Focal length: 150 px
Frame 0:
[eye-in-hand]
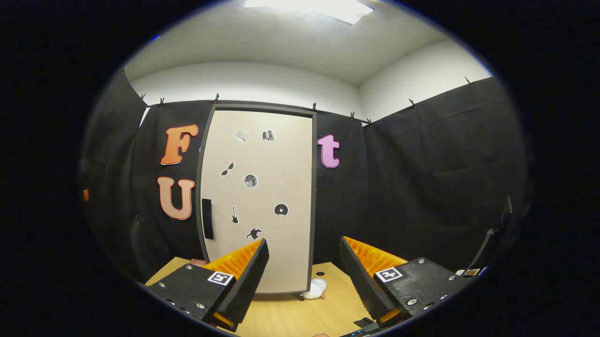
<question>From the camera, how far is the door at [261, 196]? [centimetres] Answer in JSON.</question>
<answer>{"result_cm": 47.2}</answer>
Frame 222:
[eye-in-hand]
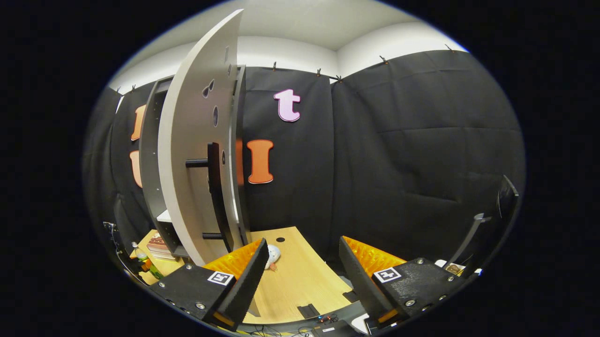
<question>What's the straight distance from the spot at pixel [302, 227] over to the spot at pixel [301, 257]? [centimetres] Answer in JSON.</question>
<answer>{"result_cm": 22.6}</answer>
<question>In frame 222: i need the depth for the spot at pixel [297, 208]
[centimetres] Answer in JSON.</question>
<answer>{"result_cm": 46.8}</answer>
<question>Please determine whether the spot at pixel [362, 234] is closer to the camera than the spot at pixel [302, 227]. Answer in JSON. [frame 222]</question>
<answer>{"result": true}</answer>
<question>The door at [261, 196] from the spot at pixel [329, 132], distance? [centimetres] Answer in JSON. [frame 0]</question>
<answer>{"result_cm": 96.0}</answer>
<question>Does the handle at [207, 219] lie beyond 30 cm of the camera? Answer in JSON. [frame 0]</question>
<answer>{"result": true}</answer>
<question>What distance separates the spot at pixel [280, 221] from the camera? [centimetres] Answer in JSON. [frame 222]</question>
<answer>{"result_cm": 45.3}</answer>
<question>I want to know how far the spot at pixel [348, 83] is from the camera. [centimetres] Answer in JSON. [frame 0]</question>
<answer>{"result_cm": 229.7}</answer>
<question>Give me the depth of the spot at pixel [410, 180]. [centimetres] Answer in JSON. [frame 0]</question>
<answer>{"result_cm": 83.5}</answer>
